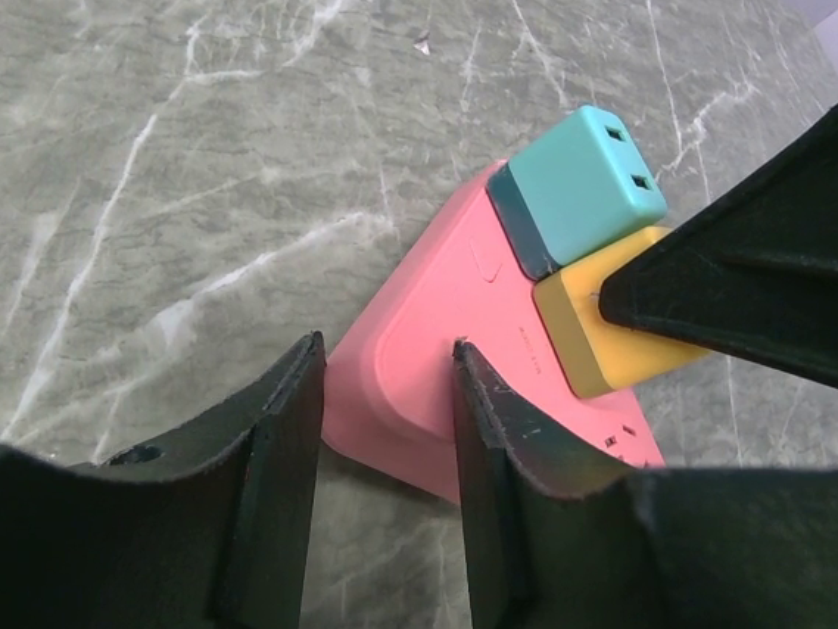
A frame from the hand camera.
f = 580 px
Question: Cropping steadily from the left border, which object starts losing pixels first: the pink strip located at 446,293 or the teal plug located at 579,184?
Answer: the pink strip

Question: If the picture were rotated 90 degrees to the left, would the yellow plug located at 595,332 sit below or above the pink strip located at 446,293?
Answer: above

